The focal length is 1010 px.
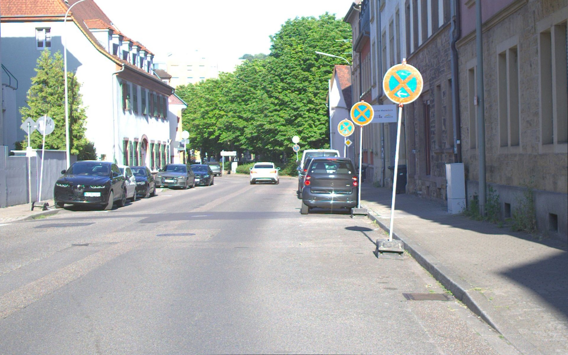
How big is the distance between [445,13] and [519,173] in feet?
35.5

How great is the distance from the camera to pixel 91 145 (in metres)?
46.0

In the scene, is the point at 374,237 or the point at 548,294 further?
the point at 374,237

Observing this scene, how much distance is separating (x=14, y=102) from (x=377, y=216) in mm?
24926

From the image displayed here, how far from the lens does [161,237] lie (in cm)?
1995

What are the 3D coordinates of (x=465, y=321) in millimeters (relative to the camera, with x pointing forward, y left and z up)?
(10143, -1836, -1466)

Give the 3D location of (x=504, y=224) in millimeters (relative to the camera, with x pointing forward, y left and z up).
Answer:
(19478, -4280, -969)

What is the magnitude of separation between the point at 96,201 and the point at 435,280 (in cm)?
2448

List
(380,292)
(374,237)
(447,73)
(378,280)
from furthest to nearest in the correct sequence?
(447,73) → (374,237) → (378,280) → (380,292)

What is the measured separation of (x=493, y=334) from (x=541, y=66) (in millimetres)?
8936

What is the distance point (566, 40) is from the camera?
15.7m

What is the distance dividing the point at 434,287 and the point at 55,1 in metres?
47.8

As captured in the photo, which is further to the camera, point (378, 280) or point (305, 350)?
point (378, 280)

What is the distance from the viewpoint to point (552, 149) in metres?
16.7

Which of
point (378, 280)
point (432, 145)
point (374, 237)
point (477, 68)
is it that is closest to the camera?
point (378, 280)

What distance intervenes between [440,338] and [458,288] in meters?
2.68

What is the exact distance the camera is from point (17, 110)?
4571cm

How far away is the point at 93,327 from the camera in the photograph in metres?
10.2

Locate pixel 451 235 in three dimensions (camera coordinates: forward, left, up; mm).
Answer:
(18017, -3016, -1077)

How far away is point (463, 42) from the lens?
81.7 ft

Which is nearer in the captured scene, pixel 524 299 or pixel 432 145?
pixel 524 299

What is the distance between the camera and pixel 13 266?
15841 mm

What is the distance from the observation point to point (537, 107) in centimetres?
1762
